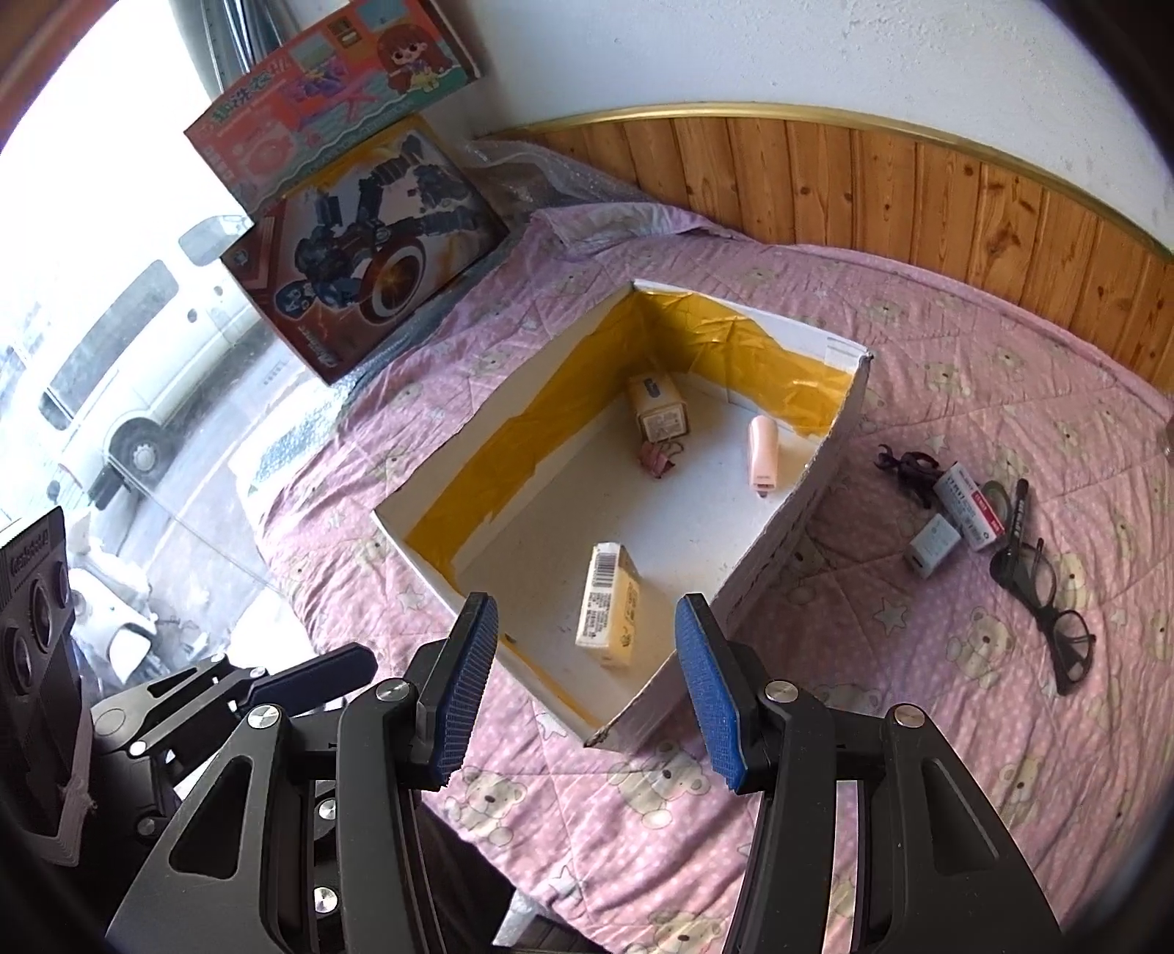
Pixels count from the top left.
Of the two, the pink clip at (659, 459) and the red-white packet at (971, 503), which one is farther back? The pink clip is further away.
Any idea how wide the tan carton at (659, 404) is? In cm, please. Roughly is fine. Best guess: 5 cm.
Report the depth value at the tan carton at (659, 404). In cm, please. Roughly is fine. 38 cm or so.
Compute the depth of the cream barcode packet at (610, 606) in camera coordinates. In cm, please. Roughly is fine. Its depth is about 28 cm.
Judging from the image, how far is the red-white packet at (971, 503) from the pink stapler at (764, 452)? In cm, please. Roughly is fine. Close to 18 cm.
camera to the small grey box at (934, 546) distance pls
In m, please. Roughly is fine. It's roughly 0.26 m from the lens.
